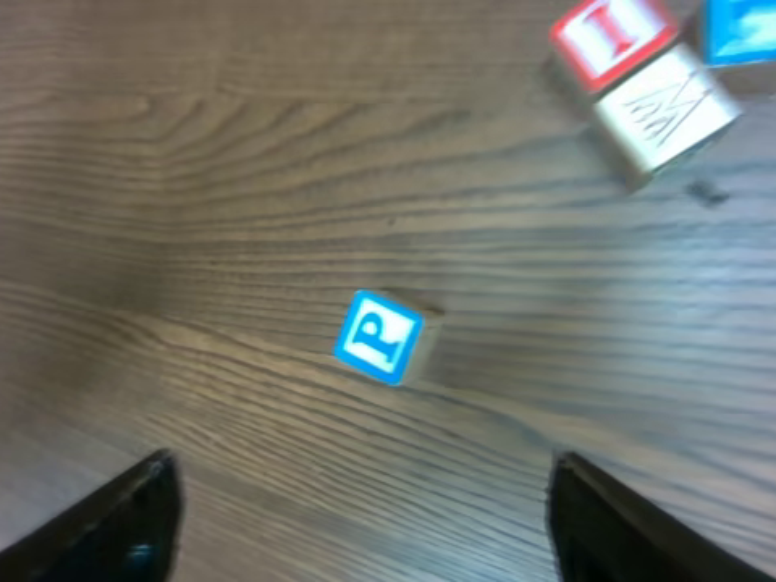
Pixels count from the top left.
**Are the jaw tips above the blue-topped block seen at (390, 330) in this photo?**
No.

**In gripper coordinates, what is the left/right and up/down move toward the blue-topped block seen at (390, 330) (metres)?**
Shift 0.01 m to the right and 0.03 m down.

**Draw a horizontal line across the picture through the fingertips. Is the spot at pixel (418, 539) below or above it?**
In the picture, the spot at pixel (418, 539) is below the fingertips.

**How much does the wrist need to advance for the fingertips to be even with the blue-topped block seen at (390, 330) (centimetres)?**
Roughly 11 cm ahead of the tips.

